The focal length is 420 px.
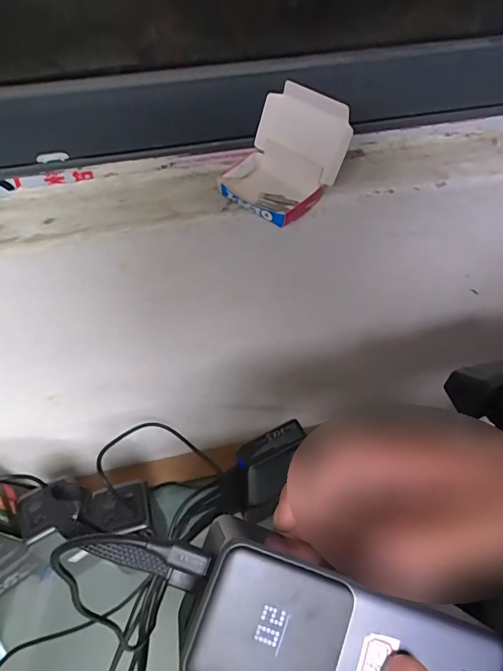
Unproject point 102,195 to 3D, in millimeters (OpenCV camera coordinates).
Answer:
(-109, -101, 308)

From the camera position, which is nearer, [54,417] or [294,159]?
[294,159]

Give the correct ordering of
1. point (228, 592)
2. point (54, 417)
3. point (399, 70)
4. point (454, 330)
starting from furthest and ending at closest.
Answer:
point (454, 330) → point (54, 417) → point (399, 70) → point (228, 592)

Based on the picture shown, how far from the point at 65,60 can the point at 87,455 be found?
1.316 ft

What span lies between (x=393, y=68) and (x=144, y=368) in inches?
13.63

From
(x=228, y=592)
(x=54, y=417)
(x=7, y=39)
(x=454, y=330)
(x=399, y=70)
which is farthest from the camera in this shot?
(x=454, y=330)

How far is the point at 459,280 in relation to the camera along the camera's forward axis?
1.372ft

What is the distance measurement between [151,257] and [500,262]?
32.9 centimetres

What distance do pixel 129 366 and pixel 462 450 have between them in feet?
0.94

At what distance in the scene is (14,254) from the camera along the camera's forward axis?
0.28 metres

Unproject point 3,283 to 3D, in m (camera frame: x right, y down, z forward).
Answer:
(-0.174, -0.037, 0.298)

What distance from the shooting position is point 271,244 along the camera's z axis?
0.33m

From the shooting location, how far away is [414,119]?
392 mm

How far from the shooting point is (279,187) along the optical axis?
1.040 ft

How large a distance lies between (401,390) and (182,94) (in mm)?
419

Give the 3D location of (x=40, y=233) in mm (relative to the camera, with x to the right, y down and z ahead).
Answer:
(-144, -69, 289)

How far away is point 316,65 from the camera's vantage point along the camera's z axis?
343 mm

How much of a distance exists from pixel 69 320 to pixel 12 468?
254mm

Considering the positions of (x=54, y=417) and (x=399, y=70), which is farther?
(x=54, y=417)

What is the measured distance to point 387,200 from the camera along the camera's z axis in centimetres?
32.2

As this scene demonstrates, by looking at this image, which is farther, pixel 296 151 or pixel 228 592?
pixel 296 151

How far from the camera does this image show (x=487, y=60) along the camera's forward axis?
14.93 inches

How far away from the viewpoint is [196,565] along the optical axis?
17.2 cm
